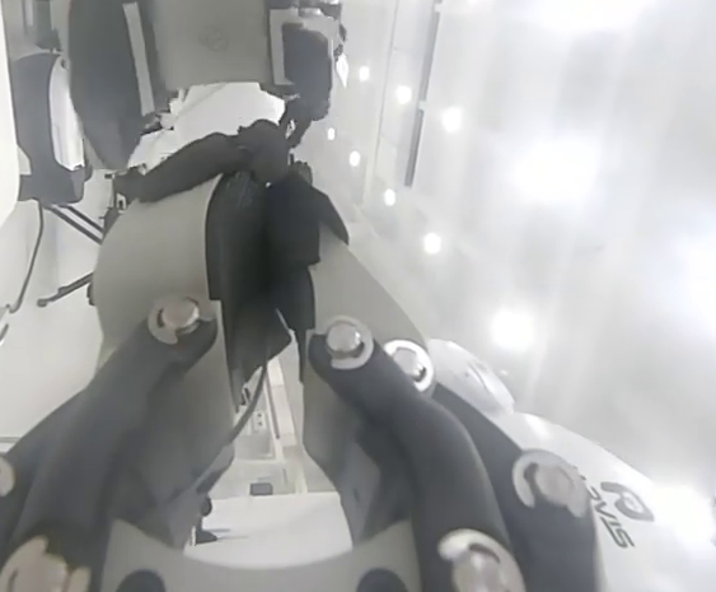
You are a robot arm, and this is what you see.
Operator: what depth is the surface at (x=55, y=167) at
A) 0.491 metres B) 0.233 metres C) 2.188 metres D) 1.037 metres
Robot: C) 2.188 metres
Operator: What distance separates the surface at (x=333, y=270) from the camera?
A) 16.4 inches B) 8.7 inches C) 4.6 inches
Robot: C) 4.6 inches
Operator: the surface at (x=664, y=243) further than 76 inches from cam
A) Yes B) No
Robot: A) Yes
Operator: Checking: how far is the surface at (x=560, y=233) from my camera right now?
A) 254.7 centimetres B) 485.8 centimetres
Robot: B) 485.8 centimetres
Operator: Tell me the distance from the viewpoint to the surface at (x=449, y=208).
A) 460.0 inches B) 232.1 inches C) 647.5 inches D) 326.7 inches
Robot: B) 232.1 inches
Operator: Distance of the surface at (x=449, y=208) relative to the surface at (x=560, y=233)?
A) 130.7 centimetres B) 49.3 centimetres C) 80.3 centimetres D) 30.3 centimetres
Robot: A) 130.7 centimetres
